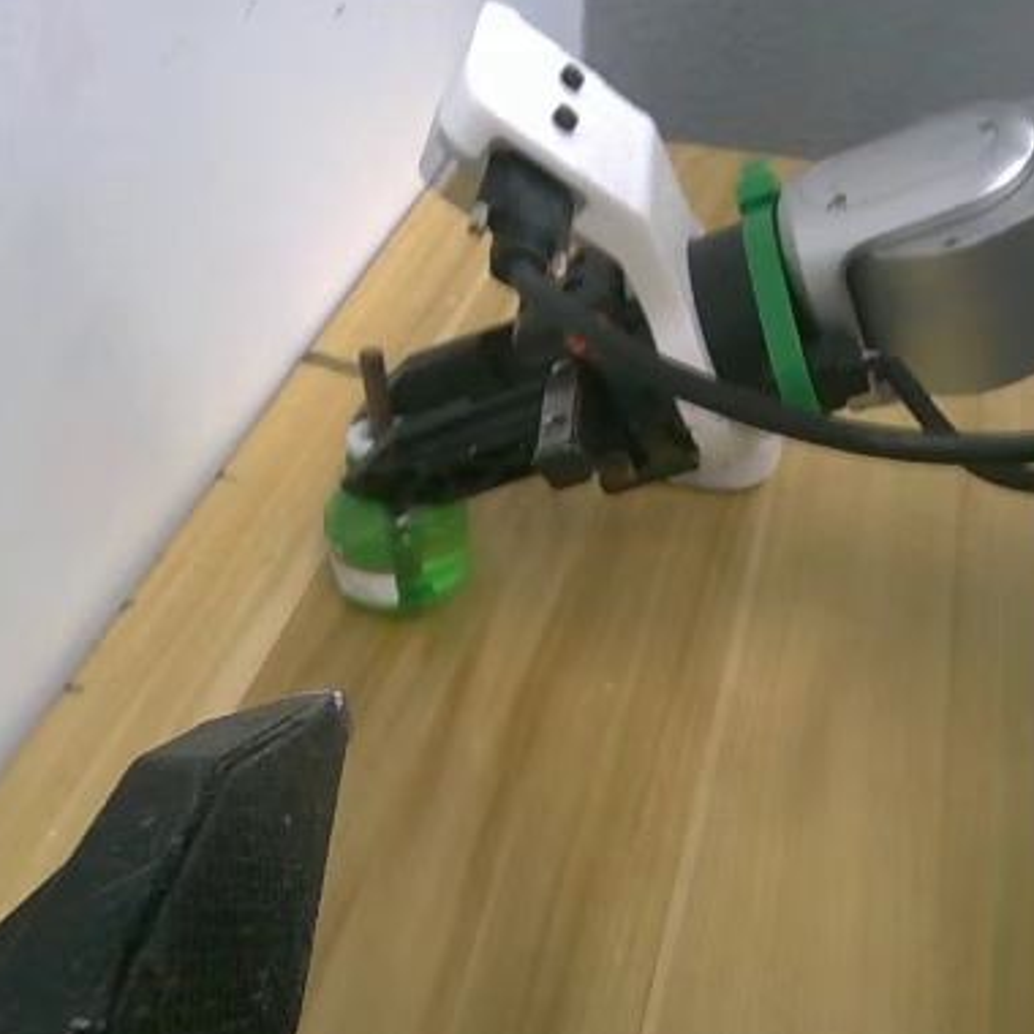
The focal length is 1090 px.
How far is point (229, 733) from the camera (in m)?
0.09
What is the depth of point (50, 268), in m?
0.29
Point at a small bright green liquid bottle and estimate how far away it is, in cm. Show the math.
Location: (401, 564)
Endpoints: (330, 546), (468, 565)
Size in pixels = √((468 - 330)² + (565 - 546)²) = 139 px
True size ≈ 4.3 cm
Depth = focal length × true size / size in pixels = 1090 × 4.3 / 139 = 33.7 cm
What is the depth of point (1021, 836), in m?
0.29
